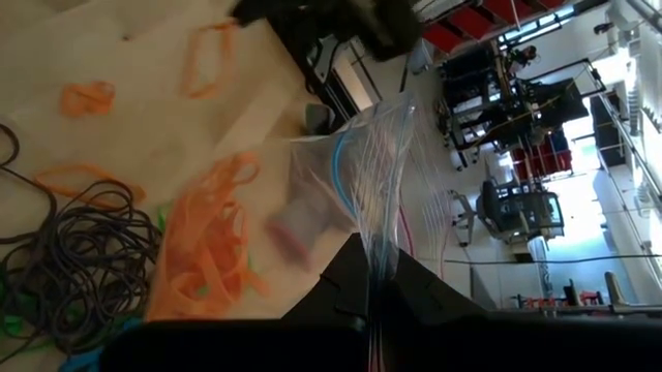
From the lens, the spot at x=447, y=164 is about 409.4cm away.
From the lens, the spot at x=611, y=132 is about 378.7cm away.
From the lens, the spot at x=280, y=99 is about 51.1cm away.
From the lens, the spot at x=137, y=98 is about 32.1cm away.
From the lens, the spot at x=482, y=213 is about 388.5cm away.
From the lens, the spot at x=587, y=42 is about 364.7cm away.
